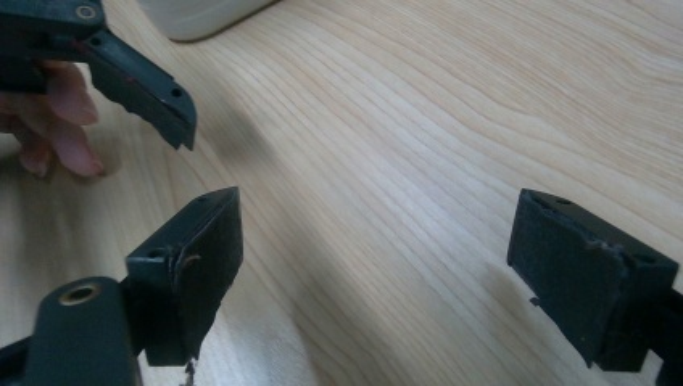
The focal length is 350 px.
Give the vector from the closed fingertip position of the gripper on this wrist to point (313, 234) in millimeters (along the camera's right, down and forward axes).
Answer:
(-19, 9, 17)

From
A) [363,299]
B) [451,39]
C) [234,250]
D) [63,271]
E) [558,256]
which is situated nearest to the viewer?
[558,256]

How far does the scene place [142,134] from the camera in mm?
179

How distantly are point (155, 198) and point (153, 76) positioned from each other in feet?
0.198

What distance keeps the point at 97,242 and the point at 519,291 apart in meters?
0.162

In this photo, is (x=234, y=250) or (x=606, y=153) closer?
(x=234, y=250)

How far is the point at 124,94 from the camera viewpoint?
12.1cm

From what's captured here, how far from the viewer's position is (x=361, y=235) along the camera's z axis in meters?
0.126

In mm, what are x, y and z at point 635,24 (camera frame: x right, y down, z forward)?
(134, -76, 158)

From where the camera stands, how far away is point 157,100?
0.372 feet

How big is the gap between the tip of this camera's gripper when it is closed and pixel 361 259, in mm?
19

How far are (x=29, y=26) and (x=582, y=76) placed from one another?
0.658 feet

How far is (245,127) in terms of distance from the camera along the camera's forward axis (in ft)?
0.549

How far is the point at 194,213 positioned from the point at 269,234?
0.055m

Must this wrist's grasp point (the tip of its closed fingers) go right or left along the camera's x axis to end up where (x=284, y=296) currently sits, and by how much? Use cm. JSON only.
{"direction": "left", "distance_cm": 2.8}

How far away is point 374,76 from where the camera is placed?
171 millimetres

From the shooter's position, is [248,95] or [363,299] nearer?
[363,299]

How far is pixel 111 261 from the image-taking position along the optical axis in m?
0.139

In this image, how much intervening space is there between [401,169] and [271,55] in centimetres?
10.9

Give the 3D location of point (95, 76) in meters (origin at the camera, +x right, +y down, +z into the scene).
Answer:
(-0.086, -0.041, 0.122)

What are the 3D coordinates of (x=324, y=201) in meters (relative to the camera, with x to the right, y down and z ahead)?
(-0.006, 0.004, 0.137)

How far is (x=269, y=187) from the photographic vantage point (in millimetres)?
145

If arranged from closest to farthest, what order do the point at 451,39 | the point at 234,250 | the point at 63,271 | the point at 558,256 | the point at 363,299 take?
the point at 558,256, the point at 234,250, the point at 363,299, the point at 63,271, the point at 451,39

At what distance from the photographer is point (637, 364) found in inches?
2.42

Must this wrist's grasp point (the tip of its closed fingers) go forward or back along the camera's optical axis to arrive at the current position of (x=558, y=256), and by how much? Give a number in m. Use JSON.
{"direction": "back", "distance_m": 0.041}

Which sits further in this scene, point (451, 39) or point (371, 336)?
point (451, 39)

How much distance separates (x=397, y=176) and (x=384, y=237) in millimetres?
27
